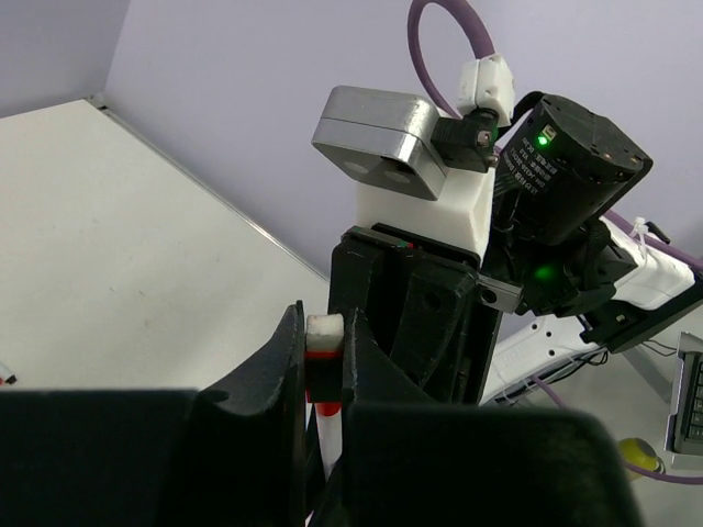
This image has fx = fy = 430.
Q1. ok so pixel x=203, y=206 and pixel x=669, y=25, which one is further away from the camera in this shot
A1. pixel x=203, y=206

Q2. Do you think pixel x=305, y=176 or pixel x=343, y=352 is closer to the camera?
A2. pixel x=343, y=352

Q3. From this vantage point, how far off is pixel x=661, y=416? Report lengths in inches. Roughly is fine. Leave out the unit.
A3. 31

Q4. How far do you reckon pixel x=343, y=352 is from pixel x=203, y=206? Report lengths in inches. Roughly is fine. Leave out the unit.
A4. 28

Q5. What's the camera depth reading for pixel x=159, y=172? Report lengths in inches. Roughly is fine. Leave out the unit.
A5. 30

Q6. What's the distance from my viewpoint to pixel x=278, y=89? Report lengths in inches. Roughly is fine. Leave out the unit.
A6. 29

